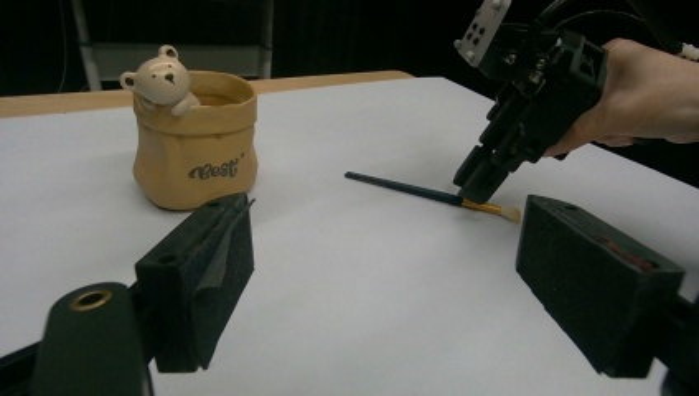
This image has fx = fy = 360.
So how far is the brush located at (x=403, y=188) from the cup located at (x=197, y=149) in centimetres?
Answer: 17.9
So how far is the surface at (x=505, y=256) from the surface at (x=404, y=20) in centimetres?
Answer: 121.9
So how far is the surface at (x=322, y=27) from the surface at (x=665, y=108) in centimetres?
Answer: 203.7
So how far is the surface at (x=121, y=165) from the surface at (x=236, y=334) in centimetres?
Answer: 18.5
